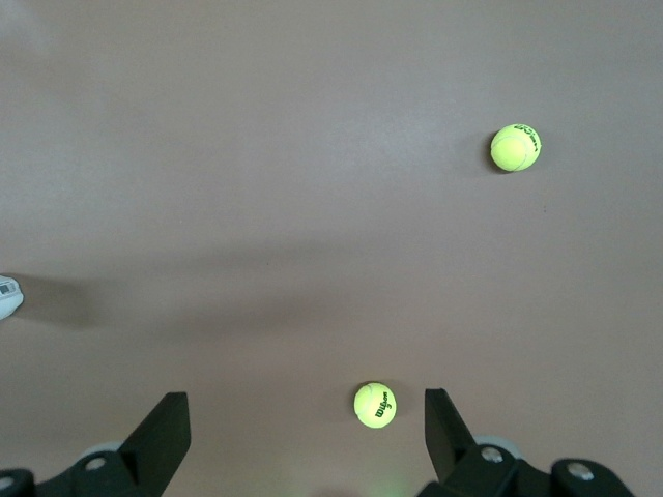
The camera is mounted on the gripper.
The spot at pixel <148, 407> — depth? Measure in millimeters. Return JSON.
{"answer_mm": 693}
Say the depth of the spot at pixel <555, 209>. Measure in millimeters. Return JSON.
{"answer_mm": 629}
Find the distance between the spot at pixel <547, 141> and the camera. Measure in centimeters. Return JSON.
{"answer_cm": 61.3}
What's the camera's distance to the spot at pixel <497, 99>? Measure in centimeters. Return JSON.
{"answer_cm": 60.5}
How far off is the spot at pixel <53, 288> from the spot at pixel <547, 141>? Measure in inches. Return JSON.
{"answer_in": 32.7}
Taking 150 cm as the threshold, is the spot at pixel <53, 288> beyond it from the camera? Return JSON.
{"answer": false}
